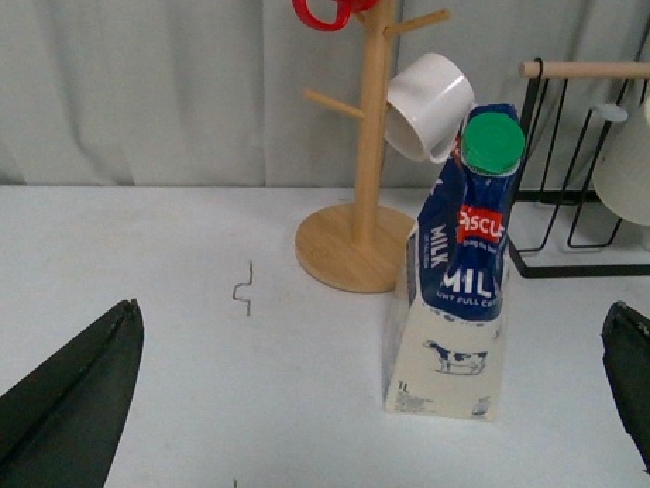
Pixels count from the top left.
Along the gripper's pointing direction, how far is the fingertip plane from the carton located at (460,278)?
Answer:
~0.151 m
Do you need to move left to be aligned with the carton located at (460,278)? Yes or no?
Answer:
no
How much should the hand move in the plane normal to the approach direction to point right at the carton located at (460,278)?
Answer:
right 0.068 m and down 0.117 m
